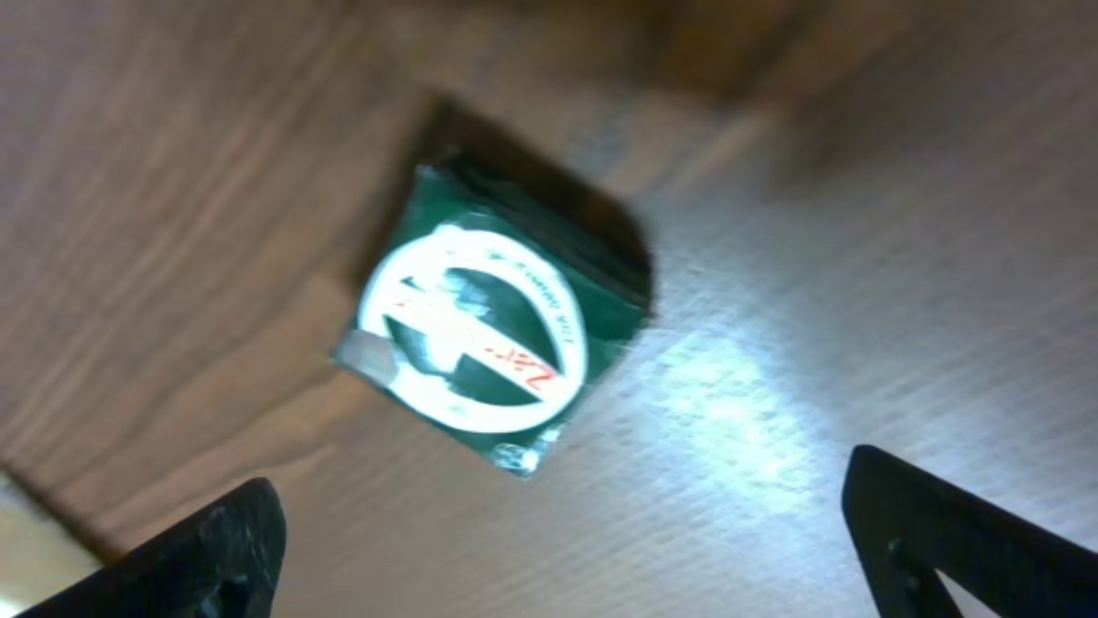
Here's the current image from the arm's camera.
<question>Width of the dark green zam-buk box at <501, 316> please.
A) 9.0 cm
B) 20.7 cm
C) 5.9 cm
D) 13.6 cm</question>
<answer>C) 5.9 cm</answer>
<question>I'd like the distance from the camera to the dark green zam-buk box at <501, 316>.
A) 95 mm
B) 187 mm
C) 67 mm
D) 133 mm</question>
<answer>D) 133 mm</answer>
